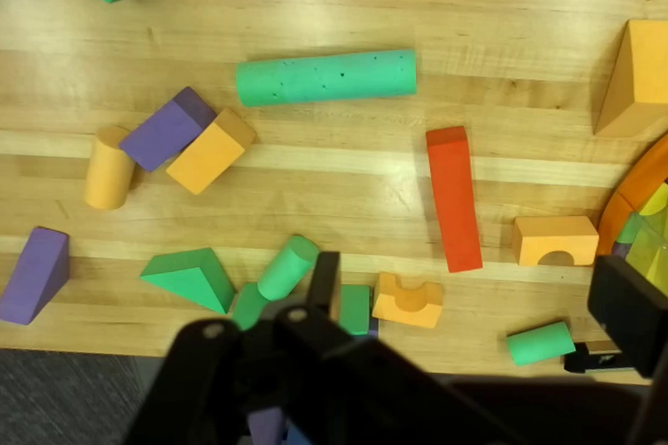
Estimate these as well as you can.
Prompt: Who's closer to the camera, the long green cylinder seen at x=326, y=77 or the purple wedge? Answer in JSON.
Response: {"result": "long green cylinder"}

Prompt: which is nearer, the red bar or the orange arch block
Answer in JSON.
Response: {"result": "red bar"}

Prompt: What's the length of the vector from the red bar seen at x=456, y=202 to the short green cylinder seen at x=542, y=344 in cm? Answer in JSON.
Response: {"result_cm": 25}

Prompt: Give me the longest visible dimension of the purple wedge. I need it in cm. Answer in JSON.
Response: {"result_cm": 11}

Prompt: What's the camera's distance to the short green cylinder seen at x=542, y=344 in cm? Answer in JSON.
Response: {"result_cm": 57}

